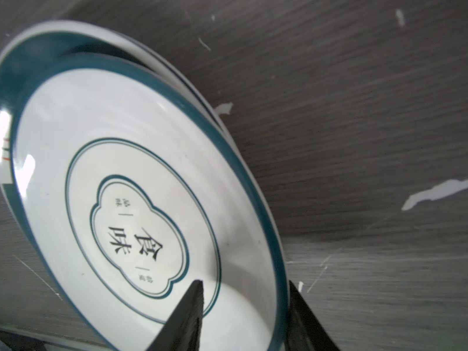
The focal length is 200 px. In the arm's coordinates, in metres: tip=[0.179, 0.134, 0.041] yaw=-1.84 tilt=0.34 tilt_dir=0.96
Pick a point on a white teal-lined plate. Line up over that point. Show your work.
White teal-lined plate: pixel (137, 204)
Spot straight below the gripper: (262, 244)
Gap right in the picture: about -0.069 m
Gap up in the picture: about 0.028 m
Picture right, in the arm's axes = (cos(yaw), sin(yaw)) = (cos(-1.84), sin(-1.84)) = (-0.266, -0.964)
Picture up, in the arm's axes = (-sin(yaw), cos(yaw)) = (0.964, -0.266)
Move = gap right * picture right + gap up * picture up = -0.069 * (-0.266, -0.964) + 0.028 * (0.964, -0.266) = (0.045, 0.059) m
Target = tip + move = (0.179, 0.134) + (0.045, 0.059) = (0.224, 0.193) m
Length of the move = sqrt(0.045^2 + 0.059^2) = 0.074 m
Lined up to begin with (within 0.02 m)? 0.074 >= 0.02, so no
